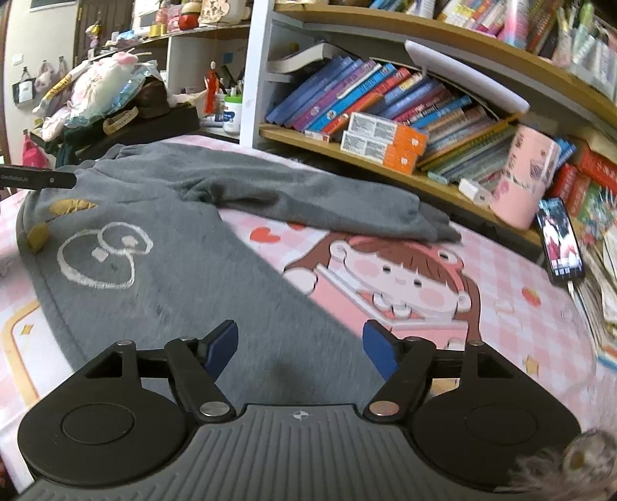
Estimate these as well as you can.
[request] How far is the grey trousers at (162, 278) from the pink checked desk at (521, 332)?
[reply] 36.9 cm
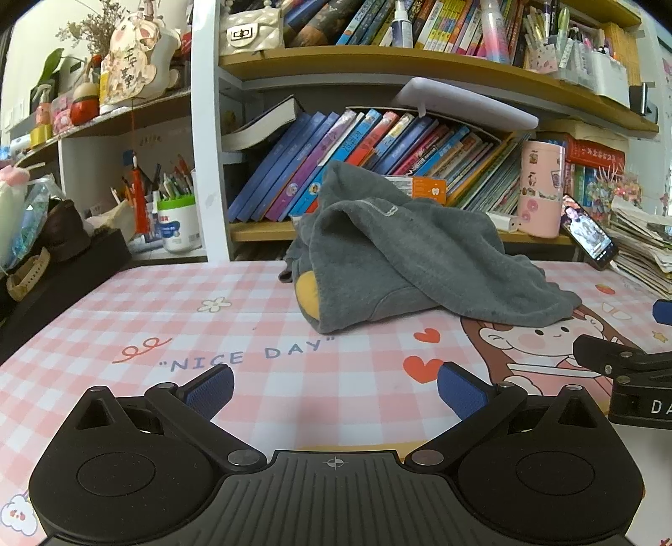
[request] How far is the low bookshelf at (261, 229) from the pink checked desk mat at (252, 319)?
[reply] 23.4 cm
